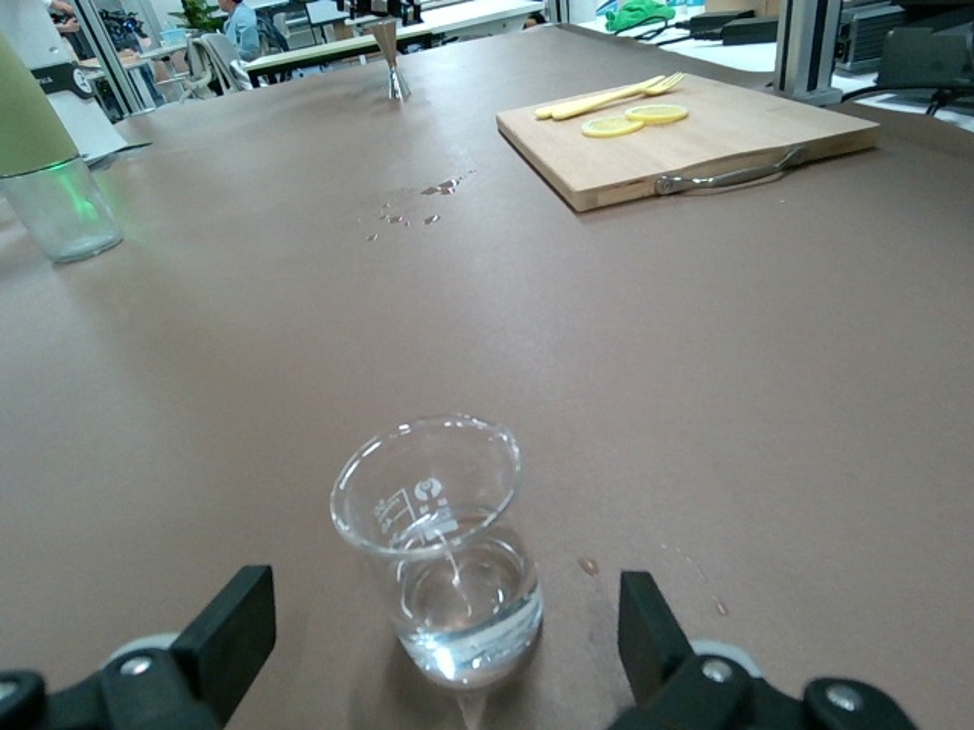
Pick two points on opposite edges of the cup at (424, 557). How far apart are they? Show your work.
Real size ≈ 5.1 cm
Opposite edges: (368, 566), (522, 542)
Apparent size = √((522 - 368)² + (566 - 542)²) = 156 px
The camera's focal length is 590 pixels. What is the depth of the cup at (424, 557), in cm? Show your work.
Distance = focal length · real size / apparent size = 590 · 5.1 / 156 = 19.3 cm
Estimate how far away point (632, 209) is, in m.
0.420
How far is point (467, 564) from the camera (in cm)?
19.0
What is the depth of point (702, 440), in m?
0.221
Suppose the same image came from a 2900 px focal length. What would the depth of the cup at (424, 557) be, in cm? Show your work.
Distance = focal length · real size / apparent size = 2900 · 5.1 / 156 = 94.8 cm
